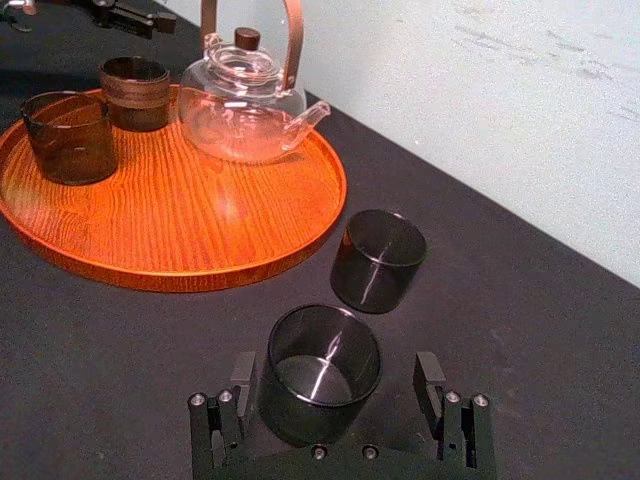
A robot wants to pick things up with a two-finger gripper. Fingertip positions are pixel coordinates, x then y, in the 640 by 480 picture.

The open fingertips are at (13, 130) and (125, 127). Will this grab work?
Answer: Yes

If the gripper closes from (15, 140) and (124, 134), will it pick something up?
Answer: Yes

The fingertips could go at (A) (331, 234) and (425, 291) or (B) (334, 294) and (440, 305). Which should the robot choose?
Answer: A

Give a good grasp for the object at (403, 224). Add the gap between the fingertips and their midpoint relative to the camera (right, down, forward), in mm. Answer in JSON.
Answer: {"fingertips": [[327, 241], [426, 283]], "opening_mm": 87, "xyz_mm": [44, 13, 323]}

